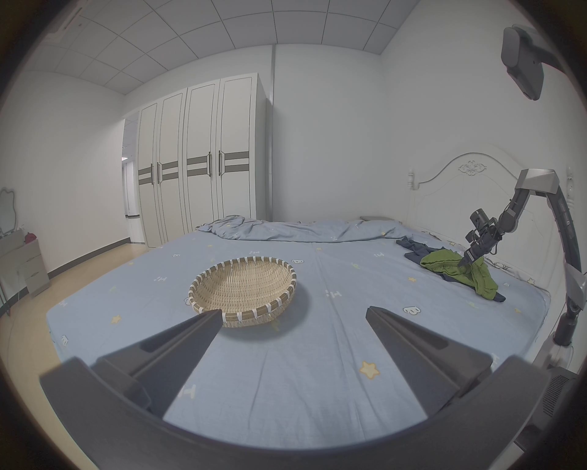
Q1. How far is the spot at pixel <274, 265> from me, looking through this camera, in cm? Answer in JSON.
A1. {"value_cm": 49.5}

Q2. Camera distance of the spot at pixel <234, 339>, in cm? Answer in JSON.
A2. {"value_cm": 28.2}

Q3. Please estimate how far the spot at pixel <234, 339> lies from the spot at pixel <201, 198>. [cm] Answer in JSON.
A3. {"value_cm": 149.5}

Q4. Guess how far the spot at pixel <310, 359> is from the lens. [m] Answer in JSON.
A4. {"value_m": 0.246}

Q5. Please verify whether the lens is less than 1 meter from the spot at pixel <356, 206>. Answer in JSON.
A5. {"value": false}

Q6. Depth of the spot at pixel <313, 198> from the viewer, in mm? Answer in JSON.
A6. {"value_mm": 1903}

